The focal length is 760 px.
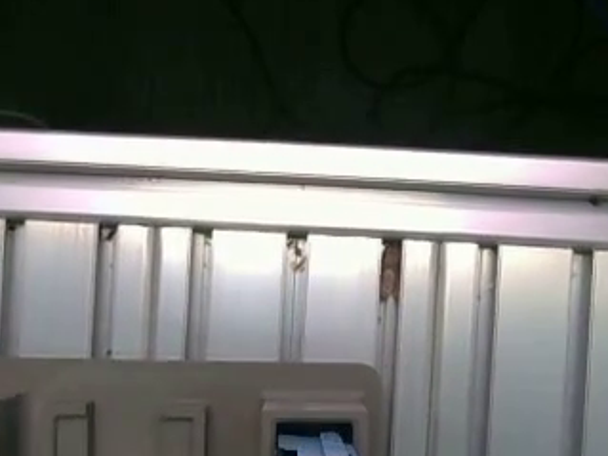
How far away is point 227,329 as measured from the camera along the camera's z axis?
1.032 feet

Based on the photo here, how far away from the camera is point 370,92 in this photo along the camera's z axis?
3.884 ft

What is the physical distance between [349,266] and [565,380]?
4.04 inches

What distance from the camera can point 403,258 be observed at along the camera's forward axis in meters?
0.320

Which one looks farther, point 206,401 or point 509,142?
point 509,142

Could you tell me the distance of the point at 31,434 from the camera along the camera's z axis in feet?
0.975

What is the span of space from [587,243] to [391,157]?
90mm

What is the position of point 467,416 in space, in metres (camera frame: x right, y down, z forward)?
(0.069, 0.079, 0.311)

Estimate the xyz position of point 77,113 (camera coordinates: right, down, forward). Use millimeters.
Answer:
(-350, -174, 1183)

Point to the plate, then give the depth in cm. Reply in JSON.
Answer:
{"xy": [128, 422], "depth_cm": 29.8}

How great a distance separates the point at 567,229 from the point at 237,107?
90.6 centimetres

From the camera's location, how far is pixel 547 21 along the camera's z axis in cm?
119.6

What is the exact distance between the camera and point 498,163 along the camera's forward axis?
1.053 feet

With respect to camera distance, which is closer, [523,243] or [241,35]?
[523,243]

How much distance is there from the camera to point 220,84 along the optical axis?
1185 mm

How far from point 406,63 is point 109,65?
455mm

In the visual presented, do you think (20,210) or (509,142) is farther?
(509,142)

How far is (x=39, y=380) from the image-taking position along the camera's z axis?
301mm
